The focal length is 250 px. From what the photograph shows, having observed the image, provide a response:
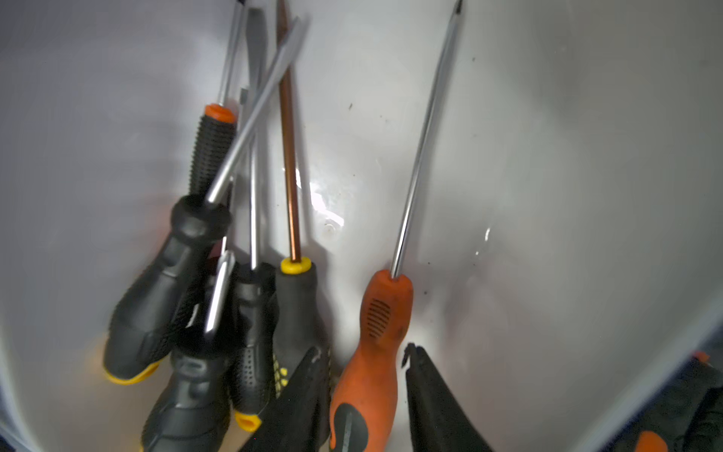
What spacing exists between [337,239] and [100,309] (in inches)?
3.77

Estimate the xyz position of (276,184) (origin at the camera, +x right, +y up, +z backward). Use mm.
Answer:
(-37, 15, -111)

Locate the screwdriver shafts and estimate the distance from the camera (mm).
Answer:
[256,110], 94 mm

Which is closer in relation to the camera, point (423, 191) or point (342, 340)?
point (423, 191)

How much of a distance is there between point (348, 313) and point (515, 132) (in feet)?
0.346

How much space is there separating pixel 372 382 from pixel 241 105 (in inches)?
4.68

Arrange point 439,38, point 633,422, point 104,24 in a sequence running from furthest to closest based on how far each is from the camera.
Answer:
point 633,422 > point 439,38 > point 104,24

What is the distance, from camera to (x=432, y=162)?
104 mm

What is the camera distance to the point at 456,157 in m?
0.103

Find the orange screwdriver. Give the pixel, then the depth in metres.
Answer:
[386,313], 0.107 metres

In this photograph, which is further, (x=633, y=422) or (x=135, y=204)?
(x=633, y=422)

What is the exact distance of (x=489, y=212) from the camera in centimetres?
10.7

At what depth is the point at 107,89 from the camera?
0.075 meters

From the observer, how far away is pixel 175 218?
93mm

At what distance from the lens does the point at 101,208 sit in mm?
86

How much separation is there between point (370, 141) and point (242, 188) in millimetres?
59

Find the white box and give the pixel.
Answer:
(547, 156)

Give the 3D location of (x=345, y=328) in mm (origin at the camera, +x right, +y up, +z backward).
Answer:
(-9, -52, -133)

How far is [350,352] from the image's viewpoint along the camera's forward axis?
5.42 inches

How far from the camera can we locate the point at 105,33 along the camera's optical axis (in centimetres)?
7.0
